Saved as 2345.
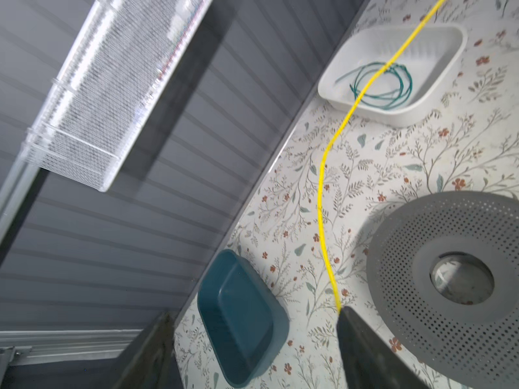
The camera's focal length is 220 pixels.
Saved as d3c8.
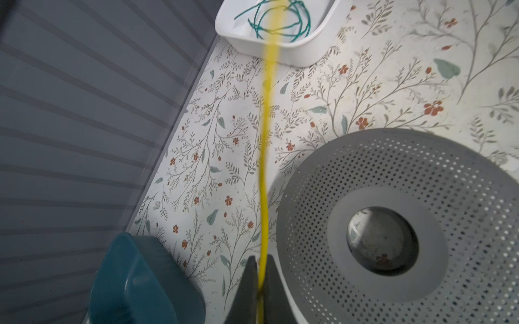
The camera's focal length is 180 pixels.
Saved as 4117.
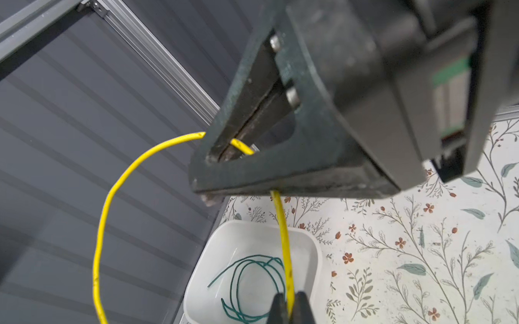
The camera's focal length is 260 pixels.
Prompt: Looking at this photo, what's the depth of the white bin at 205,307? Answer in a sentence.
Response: The distance from the camera to the white bin at 205,307 comes out to 45.0 centimetres.

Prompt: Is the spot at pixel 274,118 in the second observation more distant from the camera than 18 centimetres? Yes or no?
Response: yes

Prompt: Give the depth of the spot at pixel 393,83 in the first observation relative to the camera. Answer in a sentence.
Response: Seen from the camera, the spot at pixel 393,83 in the first observation lies at a depth of 46.4 centimetres.

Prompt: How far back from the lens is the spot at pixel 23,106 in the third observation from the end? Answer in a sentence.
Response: The camera sees the spot at pixel 23,106 in the third observation from the end at a depth of 35.4 centimetres.

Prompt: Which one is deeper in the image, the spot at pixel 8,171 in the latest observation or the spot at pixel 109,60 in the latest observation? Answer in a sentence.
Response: Comparing the spot at pixel 109,60 in the latest observation with the spot at pixel 8,171 in the latest observation, the object at greater depth is the spot at pixel 109,60 in the latest observation.

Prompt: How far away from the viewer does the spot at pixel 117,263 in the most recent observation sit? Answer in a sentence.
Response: The z-distance from the camera to the spot at pixel 117,263 in the most recent observation is 49.5 centimetres.

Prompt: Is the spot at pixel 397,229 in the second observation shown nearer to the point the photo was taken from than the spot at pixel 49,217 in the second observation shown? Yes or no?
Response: yes

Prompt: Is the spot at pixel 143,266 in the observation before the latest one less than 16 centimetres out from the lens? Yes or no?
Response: no

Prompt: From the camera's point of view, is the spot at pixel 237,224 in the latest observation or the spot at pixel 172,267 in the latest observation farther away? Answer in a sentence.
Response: Comparing how far the spot at pixel 172,267 in the latest observation and the spot at pixel 237,224 in the latest observation are from the camera, the farther is the spot at pixel 172,267 in the latest observation.

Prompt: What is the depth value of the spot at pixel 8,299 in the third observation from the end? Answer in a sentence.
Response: The camera sees the spot at pixel 8,299 in the third observation from the end at a depth of 44.6 centimetres.

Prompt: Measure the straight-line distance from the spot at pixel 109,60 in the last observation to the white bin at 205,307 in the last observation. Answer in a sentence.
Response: The distance of the spot at pixel 109,60 in the last observation from the white bin at 205,307 in the last observation is about 45.6 centimetres.

